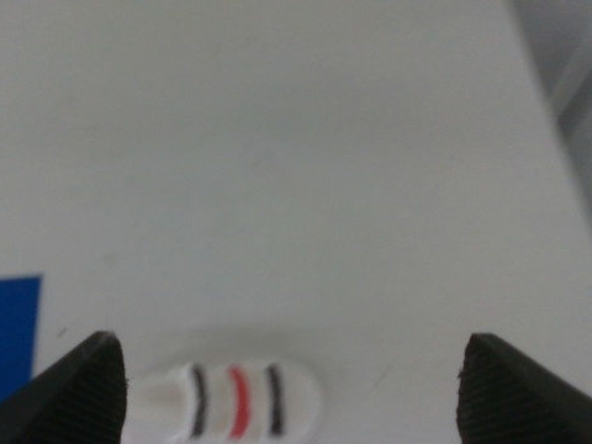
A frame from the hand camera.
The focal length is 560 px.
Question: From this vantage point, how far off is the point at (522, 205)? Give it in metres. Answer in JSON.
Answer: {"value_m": 0.42}

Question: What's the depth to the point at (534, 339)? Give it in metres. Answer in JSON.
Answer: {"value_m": 0.38}

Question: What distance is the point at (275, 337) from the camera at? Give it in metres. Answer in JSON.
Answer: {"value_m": 0.38}

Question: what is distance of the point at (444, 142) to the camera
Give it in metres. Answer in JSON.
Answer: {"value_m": 0.45}

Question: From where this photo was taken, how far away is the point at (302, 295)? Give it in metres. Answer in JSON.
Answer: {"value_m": 0.40}

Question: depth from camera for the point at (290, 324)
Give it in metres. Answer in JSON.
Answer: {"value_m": 0.39}

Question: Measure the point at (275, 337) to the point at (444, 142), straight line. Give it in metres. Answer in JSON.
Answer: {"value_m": 0.20}

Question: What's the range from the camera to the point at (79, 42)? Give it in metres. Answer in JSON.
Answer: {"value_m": 0.52}

